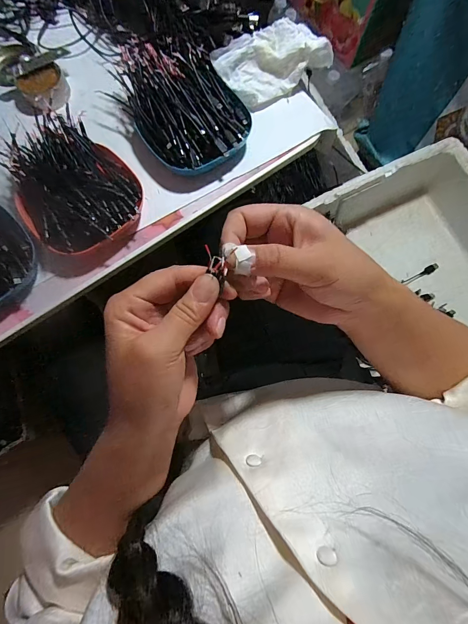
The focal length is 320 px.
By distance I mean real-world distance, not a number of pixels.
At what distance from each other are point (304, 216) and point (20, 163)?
0.358 m

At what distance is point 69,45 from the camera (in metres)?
0.479

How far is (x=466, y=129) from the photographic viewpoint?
659 mm

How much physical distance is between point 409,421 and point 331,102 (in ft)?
3.063

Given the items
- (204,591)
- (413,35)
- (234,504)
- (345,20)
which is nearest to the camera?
(204,591)

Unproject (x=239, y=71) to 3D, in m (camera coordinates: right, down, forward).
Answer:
(0.008, -0.332, 0.443)

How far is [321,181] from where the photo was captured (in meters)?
0.923

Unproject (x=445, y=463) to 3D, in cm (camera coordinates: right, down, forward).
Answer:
(13.2, 9.4, 20.0)

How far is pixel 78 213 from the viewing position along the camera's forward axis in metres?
0.366

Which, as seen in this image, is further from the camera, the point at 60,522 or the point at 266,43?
the point at 266,43

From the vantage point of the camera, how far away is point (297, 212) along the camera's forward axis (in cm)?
22.2

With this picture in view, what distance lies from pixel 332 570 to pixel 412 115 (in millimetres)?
868

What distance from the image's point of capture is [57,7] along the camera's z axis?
19.69 inches

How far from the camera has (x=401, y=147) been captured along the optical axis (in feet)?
2.593

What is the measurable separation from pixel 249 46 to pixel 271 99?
0.222 ft

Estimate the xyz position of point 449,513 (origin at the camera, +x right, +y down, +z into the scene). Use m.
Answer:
(0.119, 0.111, 0.177)

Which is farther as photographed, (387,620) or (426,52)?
(426,52)

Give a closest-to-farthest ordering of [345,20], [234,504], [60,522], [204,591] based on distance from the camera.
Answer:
[204,591] → [234,504] → [60,522] → [345,20]

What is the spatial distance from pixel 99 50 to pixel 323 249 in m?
0.529

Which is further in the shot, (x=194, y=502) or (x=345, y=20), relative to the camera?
(x=345, y=20)

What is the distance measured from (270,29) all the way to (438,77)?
1.351 ft

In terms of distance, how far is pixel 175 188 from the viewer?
0.434 m

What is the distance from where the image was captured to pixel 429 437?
217 mm
